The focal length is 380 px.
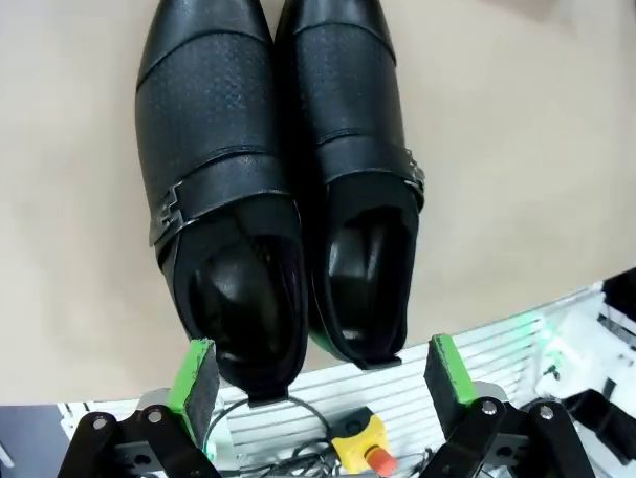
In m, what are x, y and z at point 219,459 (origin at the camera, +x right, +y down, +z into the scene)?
(-0.145, 0.322, 0.479)

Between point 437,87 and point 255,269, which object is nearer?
point 255,269

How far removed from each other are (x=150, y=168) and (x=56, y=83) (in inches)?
4.12

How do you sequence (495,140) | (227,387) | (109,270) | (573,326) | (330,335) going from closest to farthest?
(330,335) < (109,270) < (495,140) < (227,387) < (573,326)

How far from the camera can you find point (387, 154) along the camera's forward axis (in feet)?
0.632

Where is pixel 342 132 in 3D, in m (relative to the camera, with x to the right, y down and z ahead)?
(0.013, -0.056, 0.194)

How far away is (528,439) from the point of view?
8.6cm

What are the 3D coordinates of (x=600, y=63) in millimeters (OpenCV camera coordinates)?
(346, -216, 337)

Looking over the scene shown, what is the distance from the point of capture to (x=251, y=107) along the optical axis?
0.184m

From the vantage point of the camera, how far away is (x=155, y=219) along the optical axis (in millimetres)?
190

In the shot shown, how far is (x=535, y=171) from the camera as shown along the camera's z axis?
1.132ft

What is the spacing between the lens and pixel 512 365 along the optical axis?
0.650 meters

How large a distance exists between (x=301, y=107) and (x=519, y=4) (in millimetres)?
266

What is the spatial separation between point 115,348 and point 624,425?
2.437 meters

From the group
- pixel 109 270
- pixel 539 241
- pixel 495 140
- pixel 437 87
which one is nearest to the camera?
pixel 109 270

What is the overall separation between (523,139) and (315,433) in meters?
0.493

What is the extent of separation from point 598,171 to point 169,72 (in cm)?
48.0

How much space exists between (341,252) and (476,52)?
8.86 inches

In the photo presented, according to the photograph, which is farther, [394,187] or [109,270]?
[109,270]

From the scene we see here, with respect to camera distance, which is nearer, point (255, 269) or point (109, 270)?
point (255, 269)

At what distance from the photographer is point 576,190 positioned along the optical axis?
37.7cm

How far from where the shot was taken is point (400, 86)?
0.897 ft

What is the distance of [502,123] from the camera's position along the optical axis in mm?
314
